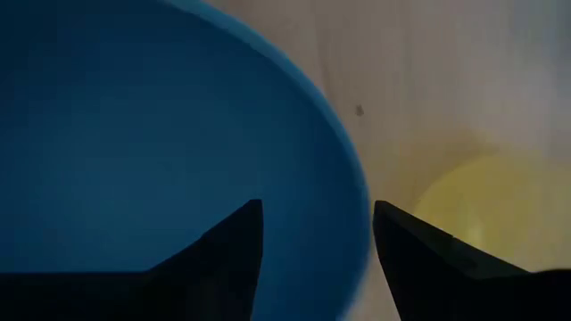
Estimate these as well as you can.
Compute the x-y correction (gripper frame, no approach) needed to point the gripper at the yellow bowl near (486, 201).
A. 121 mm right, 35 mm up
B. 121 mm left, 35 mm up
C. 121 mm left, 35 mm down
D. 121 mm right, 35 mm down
D.
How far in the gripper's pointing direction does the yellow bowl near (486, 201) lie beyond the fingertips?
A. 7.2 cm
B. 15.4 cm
A.
